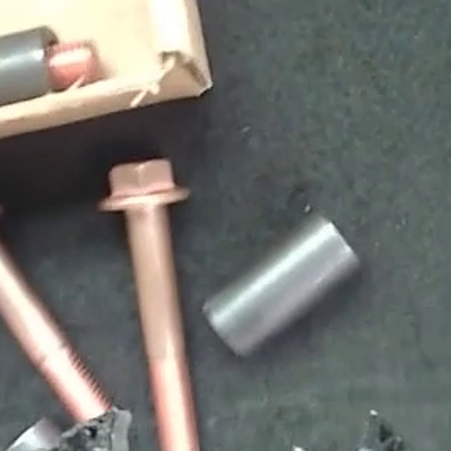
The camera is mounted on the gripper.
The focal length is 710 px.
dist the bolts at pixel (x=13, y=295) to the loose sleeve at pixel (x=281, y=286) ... 0.064 m
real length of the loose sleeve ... 0.036 m
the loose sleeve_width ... 0.016 m
